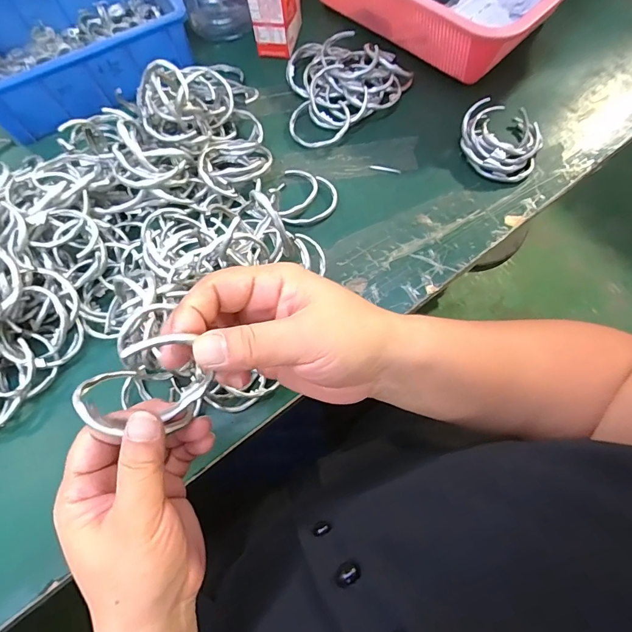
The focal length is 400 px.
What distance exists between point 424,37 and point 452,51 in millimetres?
37

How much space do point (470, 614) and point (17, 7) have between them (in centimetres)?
70.9

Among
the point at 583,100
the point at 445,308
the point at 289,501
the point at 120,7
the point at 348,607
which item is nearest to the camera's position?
the point at 348,607

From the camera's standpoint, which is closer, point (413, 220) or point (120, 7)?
point (413, 220)

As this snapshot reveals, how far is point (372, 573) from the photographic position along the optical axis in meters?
0.191

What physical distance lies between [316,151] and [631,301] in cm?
105.1

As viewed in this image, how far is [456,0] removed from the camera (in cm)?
43.9

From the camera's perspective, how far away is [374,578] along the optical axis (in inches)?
7.42

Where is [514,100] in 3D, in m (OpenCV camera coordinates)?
(0.212, -0.231, 0.423)

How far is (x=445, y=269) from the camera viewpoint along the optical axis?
36.7cm

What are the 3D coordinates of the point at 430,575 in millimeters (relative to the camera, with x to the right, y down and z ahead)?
(51, 116, 177)

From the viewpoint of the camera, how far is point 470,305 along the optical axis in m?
1.095

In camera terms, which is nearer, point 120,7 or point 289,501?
point 289,501

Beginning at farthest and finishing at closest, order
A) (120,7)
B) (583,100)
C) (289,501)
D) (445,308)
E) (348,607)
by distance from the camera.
(445,308) > (120,7) > (583,100) > (289,501) > (348,607)

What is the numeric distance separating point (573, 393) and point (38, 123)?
568 millimetres

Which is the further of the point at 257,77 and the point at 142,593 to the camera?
the point at 257,77

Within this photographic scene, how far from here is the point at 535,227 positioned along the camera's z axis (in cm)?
107.3

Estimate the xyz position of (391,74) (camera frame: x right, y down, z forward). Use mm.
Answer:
(80, -257, 422)

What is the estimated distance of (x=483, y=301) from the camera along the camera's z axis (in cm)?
110.7

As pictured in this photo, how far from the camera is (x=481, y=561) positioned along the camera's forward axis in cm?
17.2

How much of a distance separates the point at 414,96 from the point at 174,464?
0.436m

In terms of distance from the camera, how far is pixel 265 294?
7.92 inches

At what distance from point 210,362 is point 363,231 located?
24.9 centimetres
